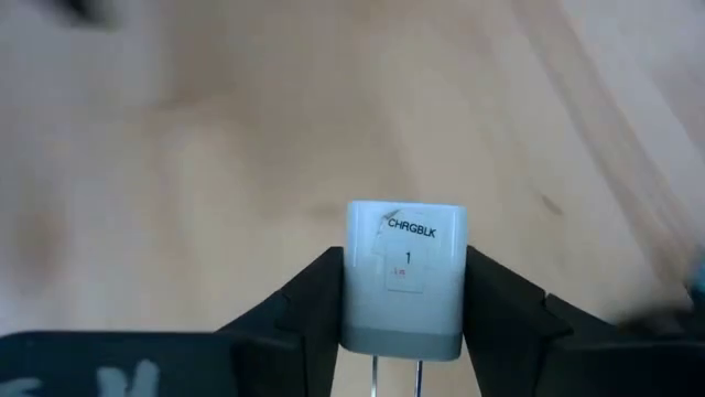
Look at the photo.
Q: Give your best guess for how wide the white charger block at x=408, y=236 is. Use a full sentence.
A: For the white charger block at x=408, y=236, the width is 2.9 cm.
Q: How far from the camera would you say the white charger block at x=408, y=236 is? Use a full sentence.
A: The range from the camera to the white charger block at x=408, y=236 is 8.7 cm.
